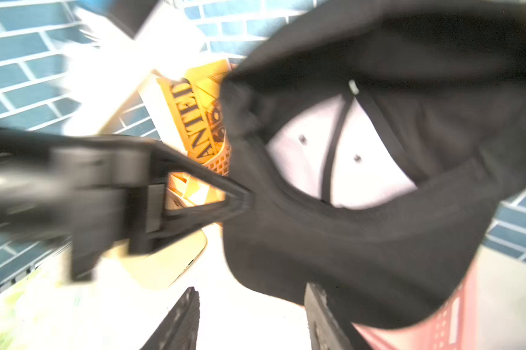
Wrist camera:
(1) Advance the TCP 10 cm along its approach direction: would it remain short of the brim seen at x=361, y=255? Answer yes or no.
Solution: no
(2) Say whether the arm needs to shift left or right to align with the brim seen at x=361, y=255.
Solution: right
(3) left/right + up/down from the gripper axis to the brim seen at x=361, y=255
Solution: right: 9.3 cm / down: 3.9 cm
